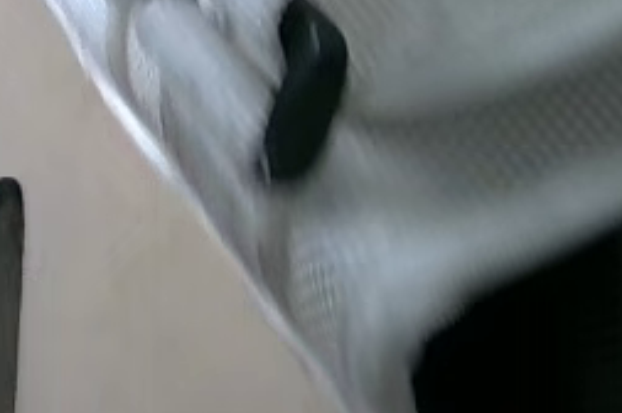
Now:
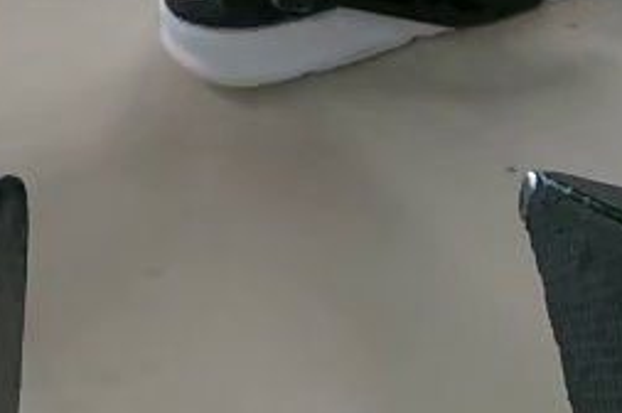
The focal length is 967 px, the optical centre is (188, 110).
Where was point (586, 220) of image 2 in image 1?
on the gripper
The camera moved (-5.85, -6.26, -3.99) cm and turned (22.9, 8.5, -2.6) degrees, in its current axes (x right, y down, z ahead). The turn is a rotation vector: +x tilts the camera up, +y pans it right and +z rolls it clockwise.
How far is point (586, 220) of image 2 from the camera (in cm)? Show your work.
Match in image 1: it moves with the camera, so can't triangulate
Depth by eye ≈ 8.9 cm
